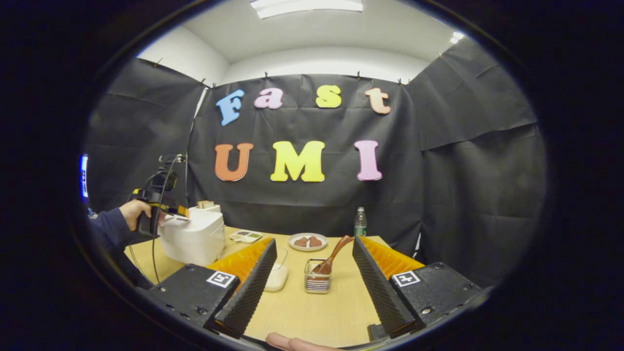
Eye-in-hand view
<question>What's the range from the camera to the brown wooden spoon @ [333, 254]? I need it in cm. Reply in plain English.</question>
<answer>The brown wooden spoon @ [333, 254] lies at roughly 37.2 cm from the camera.</answer>
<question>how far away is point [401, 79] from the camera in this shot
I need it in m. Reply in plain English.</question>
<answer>The camera sees point [401, 79] at a depth of 1.039 m.</answer>
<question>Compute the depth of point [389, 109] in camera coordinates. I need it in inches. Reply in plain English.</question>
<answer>Relative to the camera, point [389, 109] sits at a depth of 37.7 in.</answer>
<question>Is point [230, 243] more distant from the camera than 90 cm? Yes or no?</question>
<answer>No.</answer>
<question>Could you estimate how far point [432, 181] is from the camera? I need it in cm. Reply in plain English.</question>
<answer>In this image, the depth of point [432, 181] is roughly 79.4 cm.</answer>
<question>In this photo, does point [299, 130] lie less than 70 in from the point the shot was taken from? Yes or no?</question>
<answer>Yes.</answer>
